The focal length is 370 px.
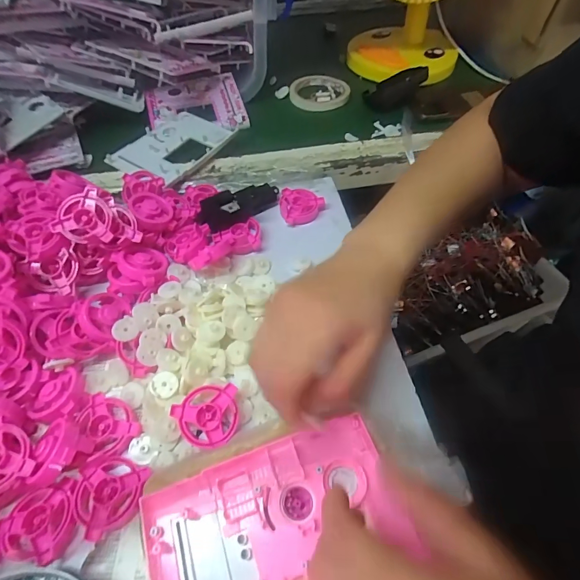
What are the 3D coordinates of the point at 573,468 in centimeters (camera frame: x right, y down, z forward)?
(24.0, 15.1, 31.2)

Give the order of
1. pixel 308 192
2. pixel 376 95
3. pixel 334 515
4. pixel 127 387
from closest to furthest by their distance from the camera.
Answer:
pixel 334 515, pixel 127 387, pixel 308 192, pixel 376 95

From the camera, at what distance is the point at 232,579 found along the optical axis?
231 millimetres

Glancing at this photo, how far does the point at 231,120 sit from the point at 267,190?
183 mm

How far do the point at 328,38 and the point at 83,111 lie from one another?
0.490m

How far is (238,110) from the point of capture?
57.4cm

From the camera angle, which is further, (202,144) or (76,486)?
(202,144)

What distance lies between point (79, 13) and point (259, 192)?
1.220ft

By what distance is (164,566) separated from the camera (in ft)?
0.762

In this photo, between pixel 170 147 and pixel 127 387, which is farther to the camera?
pixel 170 147

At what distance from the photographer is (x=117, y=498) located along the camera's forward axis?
27.3cm

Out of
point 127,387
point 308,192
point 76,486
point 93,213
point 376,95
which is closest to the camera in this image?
point 76,486

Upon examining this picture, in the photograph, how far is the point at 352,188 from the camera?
1.746 ft

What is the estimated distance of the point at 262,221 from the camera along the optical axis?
0.458 metres

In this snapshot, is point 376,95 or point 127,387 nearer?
point 127,387

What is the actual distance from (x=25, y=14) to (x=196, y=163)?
288mm

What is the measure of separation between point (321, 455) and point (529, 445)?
0.204 m

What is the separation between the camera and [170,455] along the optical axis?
0.293m

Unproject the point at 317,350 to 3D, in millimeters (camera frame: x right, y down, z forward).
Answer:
(15, 34, 207)

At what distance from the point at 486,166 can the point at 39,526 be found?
0.453 meters

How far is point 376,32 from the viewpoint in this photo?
701mm

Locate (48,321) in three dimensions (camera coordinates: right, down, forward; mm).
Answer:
(-226, 29, 344)

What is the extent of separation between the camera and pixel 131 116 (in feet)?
1.843
